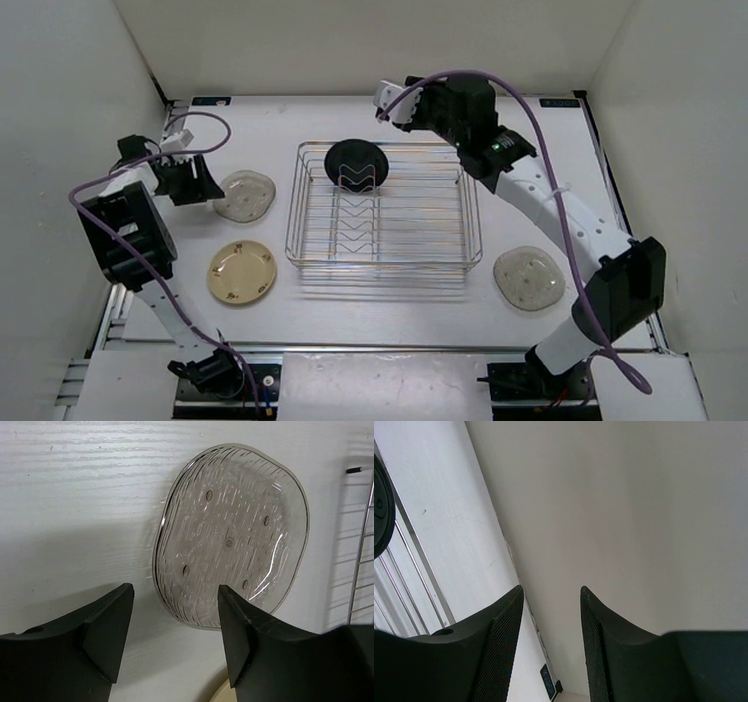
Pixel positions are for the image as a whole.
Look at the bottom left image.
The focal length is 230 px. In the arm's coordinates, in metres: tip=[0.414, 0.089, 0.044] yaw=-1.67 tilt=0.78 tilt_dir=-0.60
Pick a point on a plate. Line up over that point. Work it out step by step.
Plate: at (231, 536)
Going straight down, the gripper lands at: (158, 577)
Offset right in the picture ≈ 0.067 m
Offset up in the picture ≈ 0.029 m
Picture right, in the arm's axes = (cos(yaw), sin(yaw)) = (cos(-1.67), sin(-1.67)) = (-0.099, -0.995)
Picture up, in the arm's axes = (-sin(yaw), cos(yaw)) = (0.995, -0.099)
Move = offset right × picture right + offset up × picture up = 0.067 × (-0.099, -0.995) + 0.029 × (0.995, -0.099) = (0.022, -0.070) m
New position = tip + move = (0.414, 0.089) + (0.022, -0.070) = (0.436, 0.019) m
Length of the move = √(0.022² + (-0.070)²) = 0.073 m
Lined up already (within 0.02 m)? 0.073 ≥ 0.02, so no
